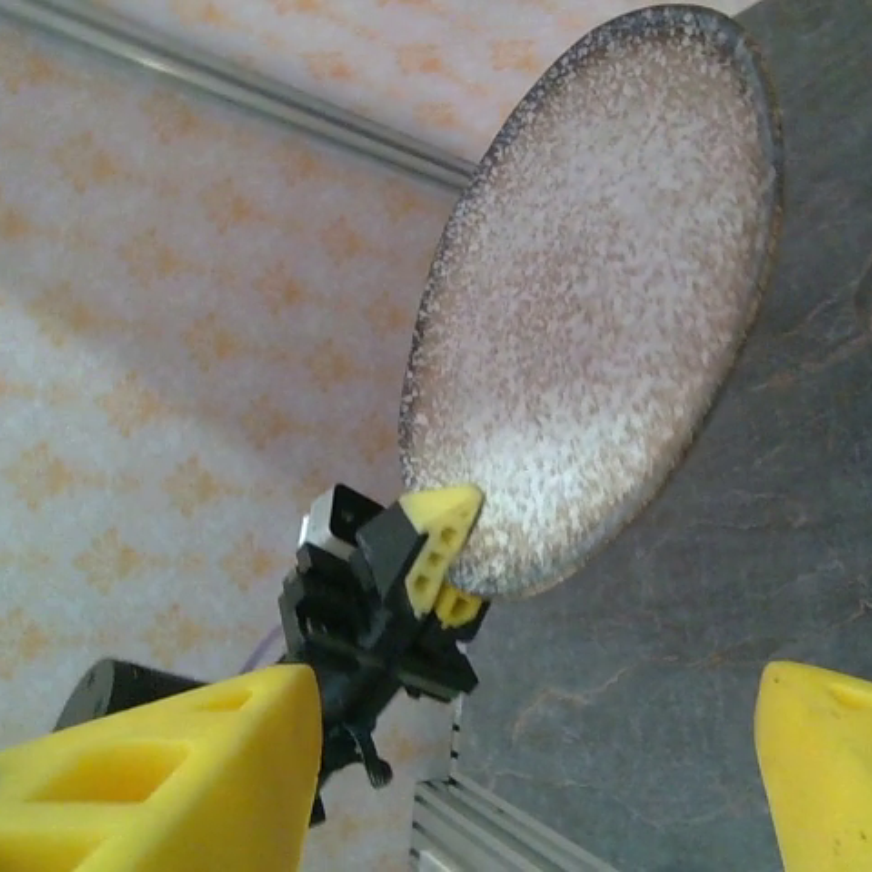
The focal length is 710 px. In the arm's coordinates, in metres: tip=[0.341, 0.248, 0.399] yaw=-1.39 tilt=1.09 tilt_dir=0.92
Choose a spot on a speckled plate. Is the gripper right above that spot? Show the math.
Speckled plate: at (604, 262)
Spot straight below the gripper: right of the picture
Gap right in the picture: about -0.136 m
Gap up in the picture: about 0.168 m
Picture right, in the arm's axes = (cos(yaw), sin(yaw)) = (cos(-1.39), sin(-1.39)) = (0.180, -0.984)
Picture up, in the arm's axes = (-sin(yaw), cos(yaw)) = (0.984, 0.180)
Move = gap right * picture right + gap up * picture up = -0.136 * (0.180, -0.984) + 0.168 * (0.984, 0.180) = (0.141, 0.164) m
New position = tip + move = (0.341, 0.248) + (0.141, 0.164) = (0.482, 0.412) m
Distance to move = sqrt(0.141^2 + 0.164^2) = 0.216 m
Lined up (within 0.02 m)? 0.216 >= 0.02, so no
